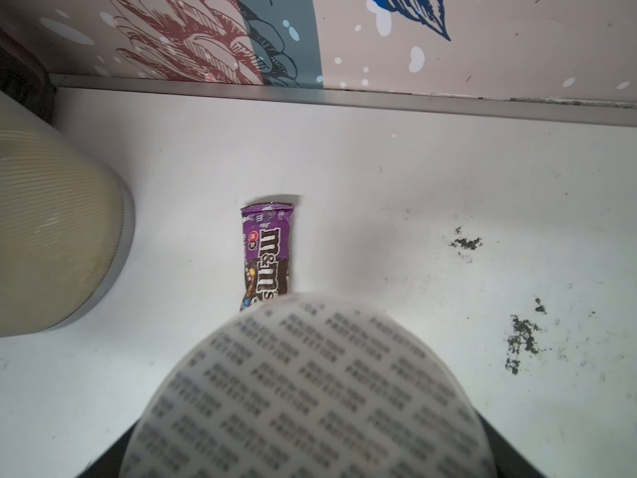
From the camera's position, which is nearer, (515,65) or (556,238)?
(556,238)

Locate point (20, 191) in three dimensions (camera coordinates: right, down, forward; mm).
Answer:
(-243, -36, 210)

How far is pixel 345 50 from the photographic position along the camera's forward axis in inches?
12.42

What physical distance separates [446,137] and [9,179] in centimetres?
40.4

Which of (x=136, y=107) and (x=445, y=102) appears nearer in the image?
(x=445, y=102)

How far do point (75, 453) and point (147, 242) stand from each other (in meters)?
0.213

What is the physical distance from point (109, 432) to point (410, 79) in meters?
0.499

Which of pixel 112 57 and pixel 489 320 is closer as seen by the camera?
pixel 489 320

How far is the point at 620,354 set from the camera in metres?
0.236

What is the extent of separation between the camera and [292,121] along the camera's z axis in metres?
0.335

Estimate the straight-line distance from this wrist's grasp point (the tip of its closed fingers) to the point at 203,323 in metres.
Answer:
0.231

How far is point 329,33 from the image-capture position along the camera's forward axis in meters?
0.301

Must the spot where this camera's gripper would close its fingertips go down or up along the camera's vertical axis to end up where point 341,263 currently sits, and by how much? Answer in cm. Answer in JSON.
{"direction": "up", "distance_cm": 2.6}

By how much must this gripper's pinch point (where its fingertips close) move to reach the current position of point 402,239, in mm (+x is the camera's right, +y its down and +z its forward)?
(89, -50, 186)

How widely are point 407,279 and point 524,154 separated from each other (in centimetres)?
17.6

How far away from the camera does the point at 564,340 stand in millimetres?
243

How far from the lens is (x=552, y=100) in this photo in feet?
1.045

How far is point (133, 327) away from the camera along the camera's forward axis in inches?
11.68

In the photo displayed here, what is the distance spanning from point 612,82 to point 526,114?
8.0 centimetres

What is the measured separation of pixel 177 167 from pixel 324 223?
208mm

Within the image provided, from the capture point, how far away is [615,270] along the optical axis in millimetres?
251

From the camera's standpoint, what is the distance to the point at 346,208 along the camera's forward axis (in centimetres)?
29.8

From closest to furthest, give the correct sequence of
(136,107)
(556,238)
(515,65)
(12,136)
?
(12,136)
(556,238)
(515,65)
(136,107)

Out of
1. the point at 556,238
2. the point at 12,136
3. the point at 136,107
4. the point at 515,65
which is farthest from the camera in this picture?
the point at 136,107

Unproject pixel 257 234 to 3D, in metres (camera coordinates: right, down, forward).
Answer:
(-0.065, -0.005, 0.285)

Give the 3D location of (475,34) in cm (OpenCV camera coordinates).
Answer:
(15.9, -19.4, 27.4)

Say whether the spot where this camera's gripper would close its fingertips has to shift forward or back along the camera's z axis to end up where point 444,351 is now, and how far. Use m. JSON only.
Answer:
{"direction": "forward", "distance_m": 0.157}
